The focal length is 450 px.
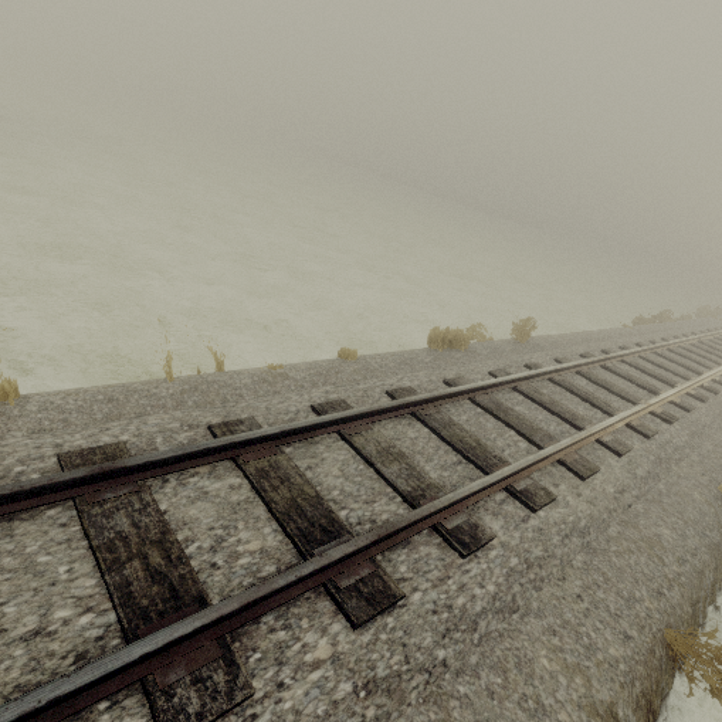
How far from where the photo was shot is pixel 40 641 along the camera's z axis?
255 centimetres

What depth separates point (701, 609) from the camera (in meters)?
5.64

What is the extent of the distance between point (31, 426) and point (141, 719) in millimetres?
2983

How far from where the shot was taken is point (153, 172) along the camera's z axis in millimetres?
22047

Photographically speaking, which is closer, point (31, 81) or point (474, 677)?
point (474, 677)

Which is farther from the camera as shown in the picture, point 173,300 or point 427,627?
point 173,300

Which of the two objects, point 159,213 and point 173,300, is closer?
point 173,300

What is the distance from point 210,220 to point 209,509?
644 inches

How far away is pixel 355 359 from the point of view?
7890 mm

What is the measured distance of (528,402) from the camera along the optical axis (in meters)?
8.11

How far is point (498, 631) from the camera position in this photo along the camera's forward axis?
3884mm

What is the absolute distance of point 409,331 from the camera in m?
13.5

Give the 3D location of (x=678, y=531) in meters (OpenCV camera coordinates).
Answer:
(4.11, 2.22, 6.21)

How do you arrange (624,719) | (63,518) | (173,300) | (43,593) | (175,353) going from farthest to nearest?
1. (173,300)
2. (175,353)
3. (624,719)
4. (63,518)
5. (43,593)

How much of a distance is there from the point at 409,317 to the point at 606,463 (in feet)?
28.0

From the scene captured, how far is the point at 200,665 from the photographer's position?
8.79ft

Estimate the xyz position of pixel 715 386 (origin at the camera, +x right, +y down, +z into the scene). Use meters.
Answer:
(9.50, 0.70, 13.00)

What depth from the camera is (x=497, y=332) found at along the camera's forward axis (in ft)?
52.9

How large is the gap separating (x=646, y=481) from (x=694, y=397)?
5706 mm

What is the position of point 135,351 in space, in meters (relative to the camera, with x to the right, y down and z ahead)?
(-4.11, -0.18, 7.96)

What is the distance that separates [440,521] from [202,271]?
10594 mm

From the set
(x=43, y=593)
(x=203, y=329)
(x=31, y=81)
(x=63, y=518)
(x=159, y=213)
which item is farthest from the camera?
(x=31, y=81)
